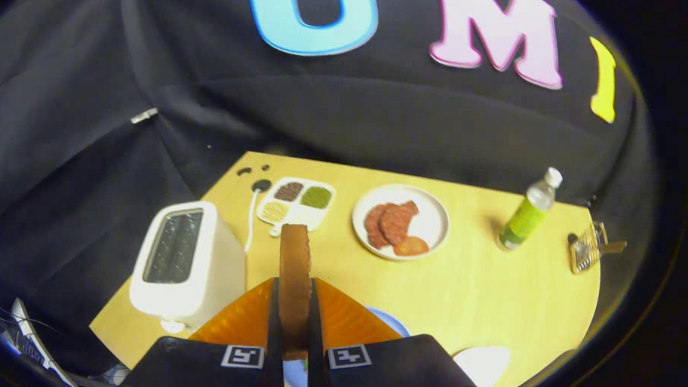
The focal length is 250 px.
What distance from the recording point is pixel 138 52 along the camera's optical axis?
49.8 cm

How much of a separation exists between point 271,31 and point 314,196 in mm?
497

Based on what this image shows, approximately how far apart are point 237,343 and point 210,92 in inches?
32.97

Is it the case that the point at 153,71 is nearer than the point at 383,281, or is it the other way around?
the point at 383,281

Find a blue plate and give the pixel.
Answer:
[384,320]

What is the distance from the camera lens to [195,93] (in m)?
0.673

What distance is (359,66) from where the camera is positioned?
0.513 metres

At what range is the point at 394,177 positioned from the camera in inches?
26.10

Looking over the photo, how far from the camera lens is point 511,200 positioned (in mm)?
567

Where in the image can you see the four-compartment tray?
(296, 203)

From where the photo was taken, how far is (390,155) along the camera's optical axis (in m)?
0.678

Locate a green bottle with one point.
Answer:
[529, 209]

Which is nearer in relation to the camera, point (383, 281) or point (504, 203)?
point (383, 281)

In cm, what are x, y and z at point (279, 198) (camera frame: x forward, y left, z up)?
(58.5, 15.6, -1.5)

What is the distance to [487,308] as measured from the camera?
357 mm

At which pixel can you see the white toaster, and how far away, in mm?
[186, 265], 267 mm

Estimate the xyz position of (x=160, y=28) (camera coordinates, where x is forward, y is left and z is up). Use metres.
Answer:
(0.472, 0.590, 0.659)

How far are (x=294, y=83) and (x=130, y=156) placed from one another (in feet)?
2.186

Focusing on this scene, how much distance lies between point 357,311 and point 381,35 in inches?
22.73

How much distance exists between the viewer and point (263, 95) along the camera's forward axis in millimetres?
635

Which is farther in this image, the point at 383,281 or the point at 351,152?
the point at 351,152
